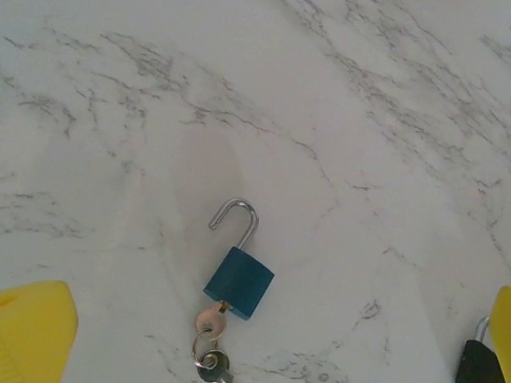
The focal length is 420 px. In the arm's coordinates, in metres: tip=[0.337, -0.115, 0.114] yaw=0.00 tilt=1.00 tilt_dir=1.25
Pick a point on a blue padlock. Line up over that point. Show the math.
Blue padlock: pixel (239, 283)
Spot straight below the gripper: (180, 328)
Gap right in the picture ≈ 0.022 m
Gap up in the picture ≈ 0.020 m
Picture right, in the arm's axes = (cos(yaw), sin(yaw)) = (cos(0.00), sin(0.00)) = (1.000, 0.000)
Picture up, in the arm's axes = (-sin(yaw), cos(yaw)) = (0.000, 1.000)
Move = gap right * picture right + gap up * picture up = 0.022 * (1.000, 0.000) + 0.020 * (0.000, 1.000) = (0.022, 0.020) m
Goal = tip + move = (0.337, -0.115) + (0.022, 0.020) = (0.359, -0.095) m
Distance to move = sqrt(0.022^2 + 0.020^2) = 0.030 m
Lined up to begin with (within 0.02 m)? 0.030 >= 0.02, so no
